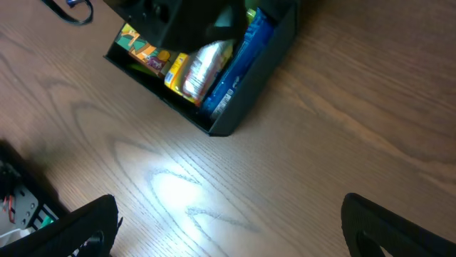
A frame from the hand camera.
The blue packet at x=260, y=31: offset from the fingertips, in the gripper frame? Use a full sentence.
Go 43 mm to the right, 60 mm up and 254 mm forward.
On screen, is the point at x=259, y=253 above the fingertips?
No.
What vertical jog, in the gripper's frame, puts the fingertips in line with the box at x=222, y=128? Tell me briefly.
Move the gripper 57 mm down.
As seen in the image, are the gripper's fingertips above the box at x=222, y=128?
No.
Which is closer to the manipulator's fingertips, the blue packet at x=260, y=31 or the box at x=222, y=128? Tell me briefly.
It's the box.
